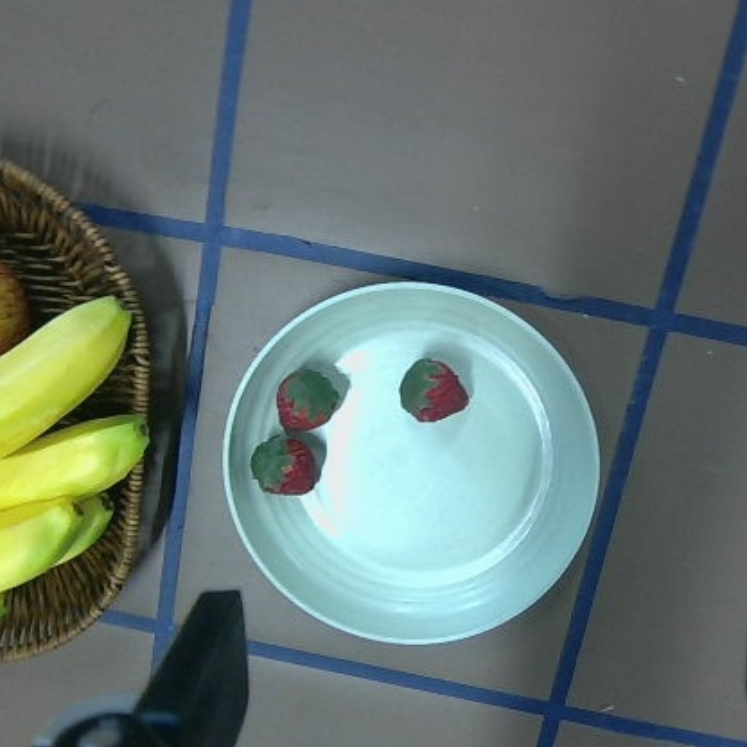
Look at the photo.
Question: Would you mind estimating how wide the plate near (433, 528) is (centimeters)? Use a full sentence.
Answer: The width of the plate near (433, 528) is 19.6 centimetres.

